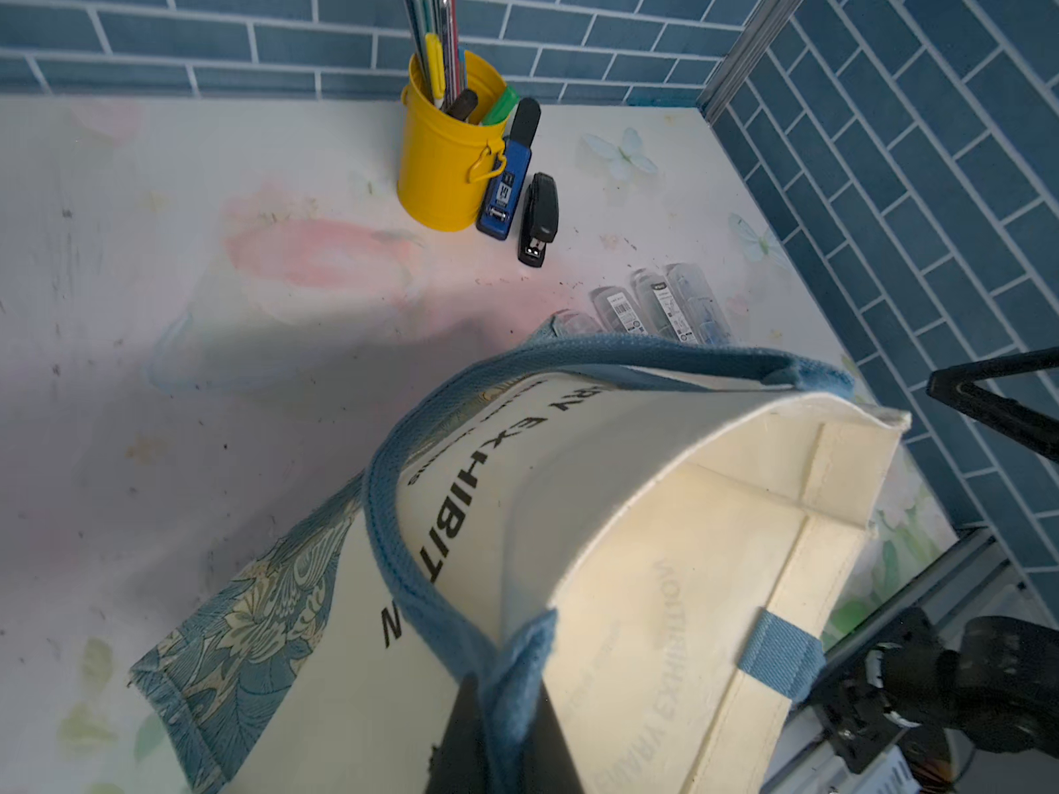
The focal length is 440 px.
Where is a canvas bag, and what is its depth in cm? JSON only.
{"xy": [690, 538], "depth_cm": 23.9}
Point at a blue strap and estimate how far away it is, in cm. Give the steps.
Location: (782, 657)
Endpoints: (767, 685), (799, 628)
Apparent size = sqrt((799 - 767)^2 + (685 - 628)^2) = 65 px
True size ≈ 3.3 cm
Distance = focal length * true size / apparent size = 440 * 3.3 / 65 = 22.3 cm
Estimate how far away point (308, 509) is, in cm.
34.4
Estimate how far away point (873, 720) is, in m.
0.409
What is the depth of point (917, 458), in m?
0.646
